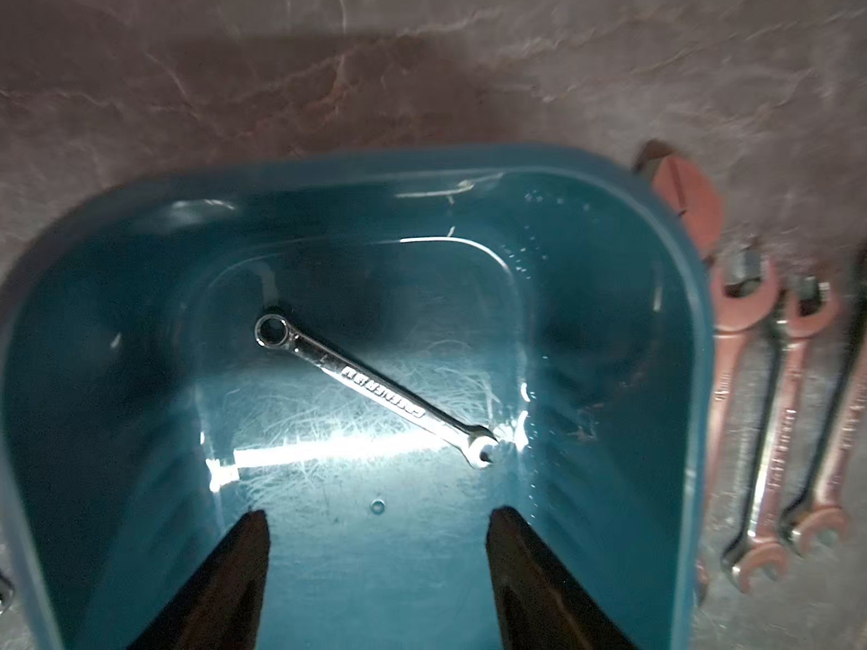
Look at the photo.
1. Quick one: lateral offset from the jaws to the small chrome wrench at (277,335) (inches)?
1.5 inches to the left
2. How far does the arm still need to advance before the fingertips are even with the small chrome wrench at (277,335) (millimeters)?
62 millimeters
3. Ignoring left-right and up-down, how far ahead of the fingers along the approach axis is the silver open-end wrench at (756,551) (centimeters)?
5.9 centimeters
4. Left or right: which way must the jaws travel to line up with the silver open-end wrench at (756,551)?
right
